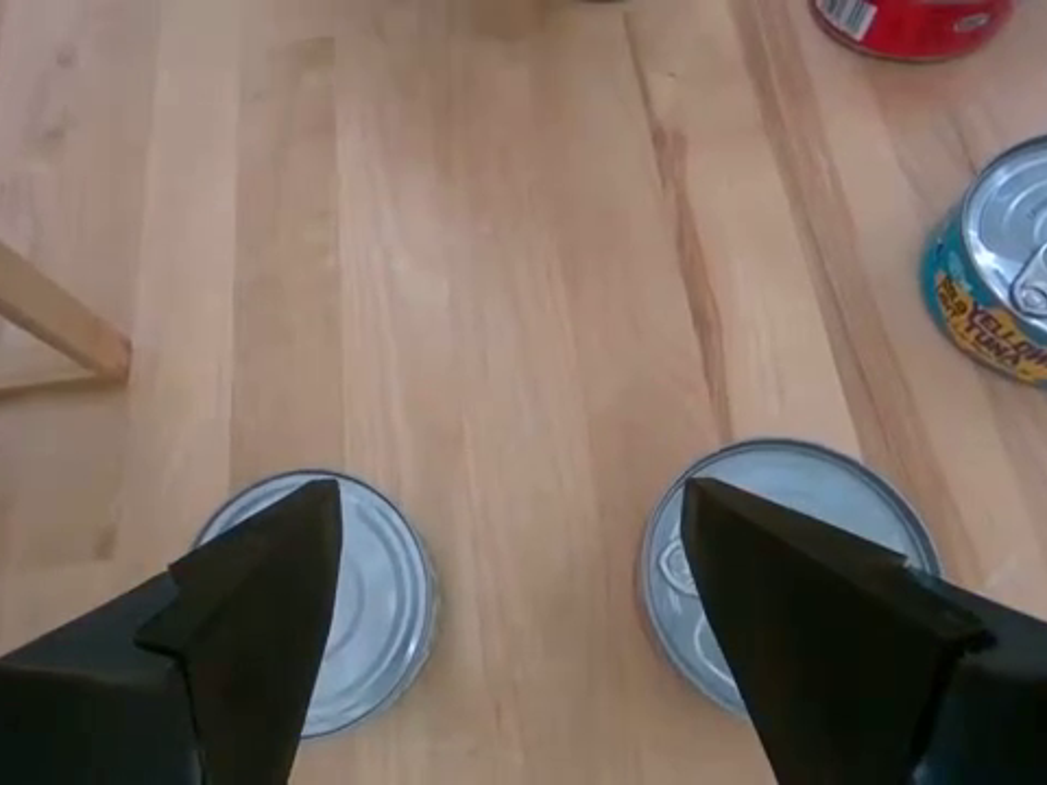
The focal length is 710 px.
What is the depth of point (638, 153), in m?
0.304
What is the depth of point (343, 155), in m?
0.325
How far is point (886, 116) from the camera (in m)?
0.293
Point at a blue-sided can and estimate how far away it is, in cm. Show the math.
Position in the image: (1030, 269)
Edge pixels: (1029, 142), (1029, 382)
Apparent span = 382 - 142 = 240 px
Physical span: about 8.4 cm
Distance from the camera = focal length * physical span / apparent span = 710 * 8.4 / 240 = 24.9 cm
